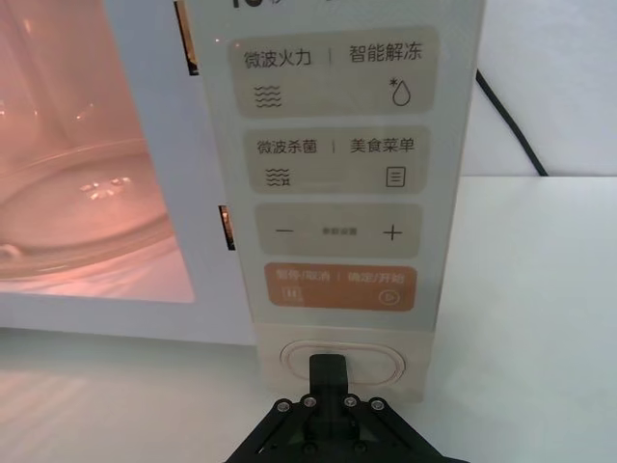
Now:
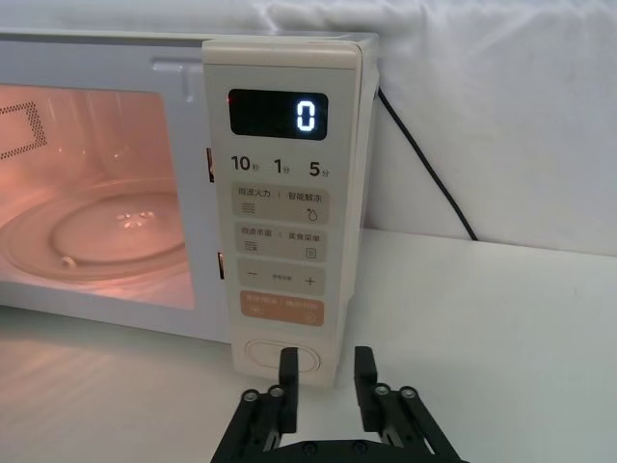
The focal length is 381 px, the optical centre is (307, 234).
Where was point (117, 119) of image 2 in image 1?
[71, 66]
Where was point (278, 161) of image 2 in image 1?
out of view
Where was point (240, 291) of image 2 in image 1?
[265, 265]
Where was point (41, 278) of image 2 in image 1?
out of view
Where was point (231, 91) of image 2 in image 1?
out of view
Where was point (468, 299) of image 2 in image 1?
[563, 248]
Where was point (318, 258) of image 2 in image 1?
[410, 184]
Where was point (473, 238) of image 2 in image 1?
[542, 173]
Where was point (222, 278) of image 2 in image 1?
[231, 248]
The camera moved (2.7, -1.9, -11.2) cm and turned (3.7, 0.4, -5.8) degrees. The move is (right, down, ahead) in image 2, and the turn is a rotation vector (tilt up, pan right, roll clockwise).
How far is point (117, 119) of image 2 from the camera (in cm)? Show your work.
In image 1: (71, 66)
Lens distortion: small
Without the rotation = (71, 66) rotated by (-3.7, -0.4, 5.8) degrees = (90, 72)
Shift in y = 72 - 119 = -47 px
Pixels from centre = 72 - 234 = -162 px
Depth = (focal length · move down - pixels from centre · move ahead) / shift = (381 · (-1.9) - (-162) · (-11.2)) / (-47) = (-723.9 - 1814.4) / (-47) = -2538.3 / (-47) = 54.0 cm
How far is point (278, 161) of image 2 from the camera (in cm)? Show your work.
In image 1: out of view, so can't triangulate
Estimated depth ≈ 21.1 cm
